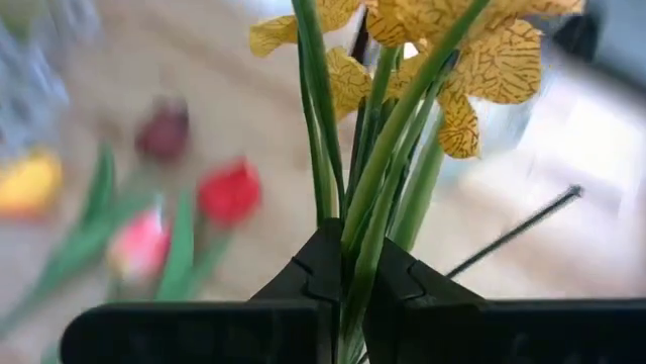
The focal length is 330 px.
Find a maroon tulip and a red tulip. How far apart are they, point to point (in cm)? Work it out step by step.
Maroon tulip: at (163, 137), depth ≈ 27.8 cm
Red tulip: at (229, 186), depth ≈ 26.1 cm
Gap in the image plane ≈ 7.5 cm
Depth gap = 27.8 - 26.1 = 1.7 cm
Straight-line distance = sqrt(gap in the image plane^2 + depth gap^2) = sqrt(7.5^2 + 1.7^2) = 7.7 cm
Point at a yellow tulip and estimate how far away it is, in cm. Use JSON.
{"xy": [32, 177], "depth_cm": 24.2}
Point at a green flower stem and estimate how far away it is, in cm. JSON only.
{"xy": [368, 183], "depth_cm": 8.5}
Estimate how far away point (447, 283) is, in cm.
6.4
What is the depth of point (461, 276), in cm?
27.8
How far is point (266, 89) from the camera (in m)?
0.31
